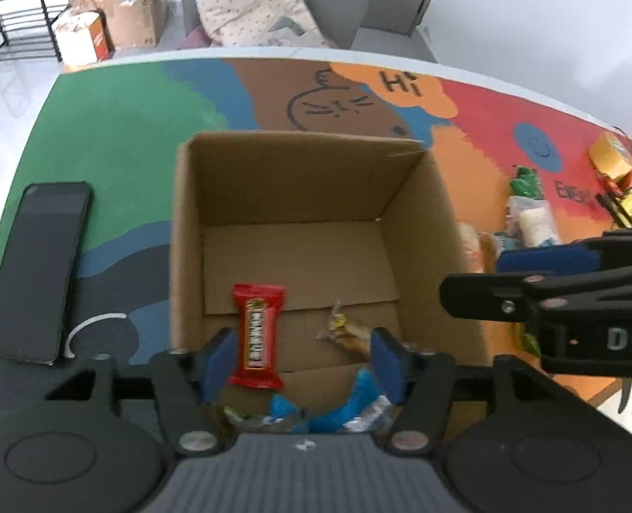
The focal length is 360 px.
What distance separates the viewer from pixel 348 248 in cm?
28.4

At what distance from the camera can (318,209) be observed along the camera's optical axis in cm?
26.9

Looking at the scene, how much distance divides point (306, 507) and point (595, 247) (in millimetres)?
162

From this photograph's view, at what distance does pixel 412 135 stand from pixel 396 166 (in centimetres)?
16.4

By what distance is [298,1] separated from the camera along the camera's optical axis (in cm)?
72.6

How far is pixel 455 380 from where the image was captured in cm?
8.8

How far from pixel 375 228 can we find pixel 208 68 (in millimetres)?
261

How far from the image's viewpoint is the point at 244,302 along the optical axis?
0.24m

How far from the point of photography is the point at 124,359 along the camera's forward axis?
0.22 metres

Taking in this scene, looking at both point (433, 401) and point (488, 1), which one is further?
point (488, 1)

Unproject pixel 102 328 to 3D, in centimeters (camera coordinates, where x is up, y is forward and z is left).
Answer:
(-5.4, 22.7, 15.5)

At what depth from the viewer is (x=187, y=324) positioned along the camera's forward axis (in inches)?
6.44

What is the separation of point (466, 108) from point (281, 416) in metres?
0.43

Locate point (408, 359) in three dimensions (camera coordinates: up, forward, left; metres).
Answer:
(-0.031, 0.102, -0.028)

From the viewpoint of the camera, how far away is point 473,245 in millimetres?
295

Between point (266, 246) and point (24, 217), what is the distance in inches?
8.50

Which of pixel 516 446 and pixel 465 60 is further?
pixel 465 60

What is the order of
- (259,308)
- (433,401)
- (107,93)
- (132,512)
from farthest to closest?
(107,93), (259,308), (433,401), (132,512)

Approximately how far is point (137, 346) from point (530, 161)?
0.49 metres

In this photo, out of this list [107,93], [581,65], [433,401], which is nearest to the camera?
[433,401]

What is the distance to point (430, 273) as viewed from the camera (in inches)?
8.85

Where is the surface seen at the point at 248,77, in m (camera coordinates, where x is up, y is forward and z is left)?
(0.200, 0.361, 0.074)

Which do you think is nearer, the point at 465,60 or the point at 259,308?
the point at 259,308
